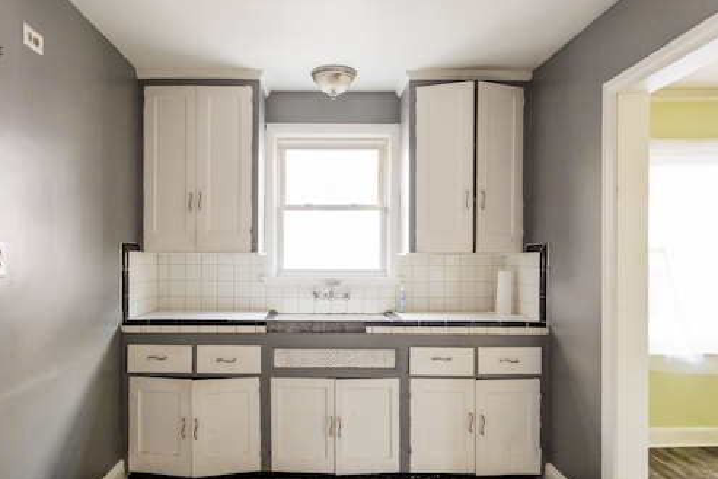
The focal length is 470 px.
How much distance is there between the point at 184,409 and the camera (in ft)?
8.77

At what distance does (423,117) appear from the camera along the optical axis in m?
3.02

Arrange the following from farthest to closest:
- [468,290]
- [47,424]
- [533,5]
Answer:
[468,290] > [533,5] > [47,424]

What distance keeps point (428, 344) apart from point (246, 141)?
5.56ft

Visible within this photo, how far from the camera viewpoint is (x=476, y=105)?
301 cm

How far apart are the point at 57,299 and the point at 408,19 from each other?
2100 mm

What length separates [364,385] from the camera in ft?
9.11

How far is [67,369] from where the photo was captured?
6.87 feet

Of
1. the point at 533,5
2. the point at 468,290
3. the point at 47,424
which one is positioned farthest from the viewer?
the point at 468,290

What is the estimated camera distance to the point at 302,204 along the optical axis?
11.2ft

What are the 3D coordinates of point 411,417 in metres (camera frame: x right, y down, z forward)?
(0.31, 1.07, 2.78)

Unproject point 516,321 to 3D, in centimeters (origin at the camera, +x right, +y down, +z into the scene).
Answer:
(95, 50, 287)

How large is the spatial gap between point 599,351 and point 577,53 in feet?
5.03

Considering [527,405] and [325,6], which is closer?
[325,6]

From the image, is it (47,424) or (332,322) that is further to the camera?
(332,322)

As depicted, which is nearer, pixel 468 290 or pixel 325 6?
pixel 325 6

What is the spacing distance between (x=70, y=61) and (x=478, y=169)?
2.28m

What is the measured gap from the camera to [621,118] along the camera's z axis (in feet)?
7.26

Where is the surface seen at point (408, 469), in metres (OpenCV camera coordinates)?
(0.29, 1.38, 2.76)

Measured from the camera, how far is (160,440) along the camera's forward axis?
2.67 m

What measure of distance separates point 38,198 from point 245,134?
1346 mm

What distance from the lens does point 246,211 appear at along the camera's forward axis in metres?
2.96

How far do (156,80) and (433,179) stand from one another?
1.86 metres
